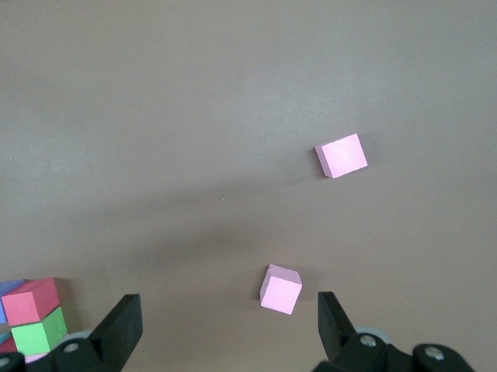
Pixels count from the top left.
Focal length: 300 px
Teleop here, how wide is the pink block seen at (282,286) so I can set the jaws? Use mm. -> Approximately 65 mm.
